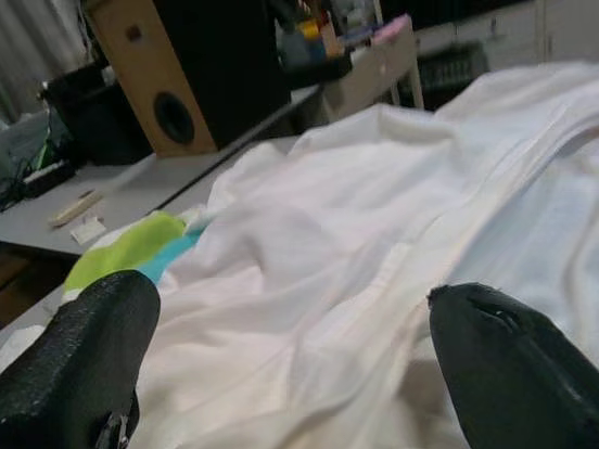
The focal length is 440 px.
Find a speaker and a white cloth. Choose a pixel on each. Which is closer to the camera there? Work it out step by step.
Speaker: pixel (221, 92), depth ≈ 86.6 cm
White cloth: pixel (291, 390), depth ≈ 12.2 cm
Compare the depths: 12.2 < 86.6
Closer: white cloth
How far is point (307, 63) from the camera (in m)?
1.082
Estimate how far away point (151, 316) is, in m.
0.097
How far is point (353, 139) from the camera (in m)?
0.228
